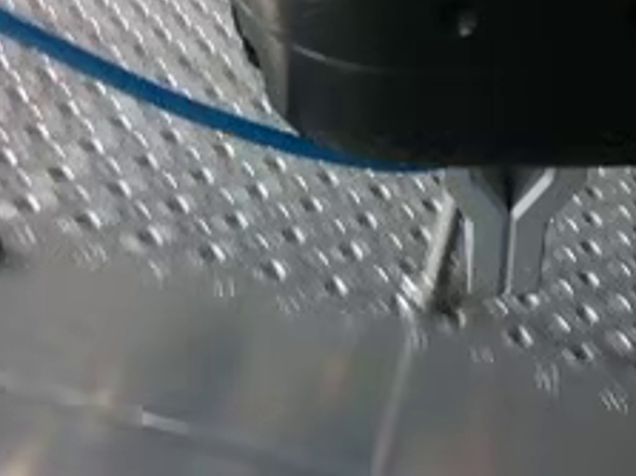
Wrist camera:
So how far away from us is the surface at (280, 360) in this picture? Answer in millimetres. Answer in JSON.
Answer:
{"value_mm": 242}
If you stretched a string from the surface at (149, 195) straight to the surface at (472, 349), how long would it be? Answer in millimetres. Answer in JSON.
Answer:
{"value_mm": 120}
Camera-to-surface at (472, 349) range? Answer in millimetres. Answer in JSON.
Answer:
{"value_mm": 254}
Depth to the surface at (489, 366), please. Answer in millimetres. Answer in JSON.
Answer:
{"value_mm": 249}
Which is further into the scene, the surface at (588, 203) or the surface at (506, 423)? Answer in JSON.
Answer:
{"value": "surface at (588, 203)"}
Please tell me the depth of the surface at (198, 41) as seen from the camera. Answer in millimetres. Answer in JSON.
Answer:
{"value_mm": 401}
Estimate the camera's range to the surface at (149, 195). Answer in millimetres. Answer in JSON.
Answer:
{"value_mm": 299}
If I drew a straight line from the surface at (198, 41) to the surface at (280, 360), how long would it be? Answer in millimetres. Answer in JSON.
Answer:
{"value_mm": 206}
